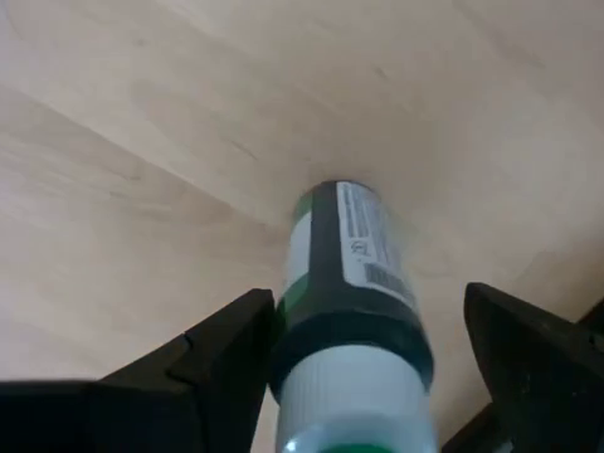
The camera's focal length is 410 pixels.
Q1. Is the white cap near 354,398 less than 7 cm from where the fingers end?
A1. Yes.

